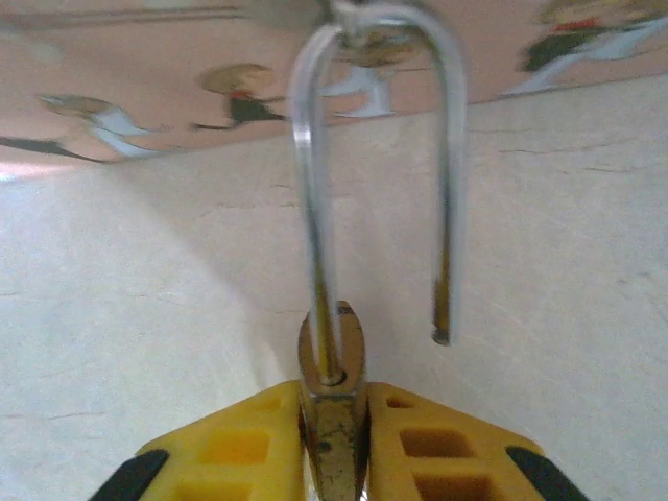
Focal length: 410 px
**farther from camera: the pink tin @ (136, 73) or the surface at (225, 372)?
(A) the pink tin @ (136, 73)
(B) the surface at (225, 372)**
(B)

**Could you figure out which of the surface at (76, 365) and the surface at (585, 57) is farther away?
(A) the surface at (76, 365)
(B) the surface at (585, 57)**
(A)

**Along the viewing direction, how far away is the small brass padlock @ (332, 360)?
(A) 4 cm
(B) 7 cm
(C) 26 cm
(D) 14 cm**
(B)

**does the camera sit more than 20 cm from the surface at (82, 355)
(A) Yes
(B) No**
(B)

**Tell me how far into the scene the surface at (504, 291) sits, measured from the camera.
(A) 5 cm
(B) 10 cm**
(B)

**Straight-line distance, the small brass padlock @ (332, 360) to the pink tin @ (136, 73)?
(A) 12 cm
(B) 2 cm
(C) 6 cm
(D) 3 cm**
(C)

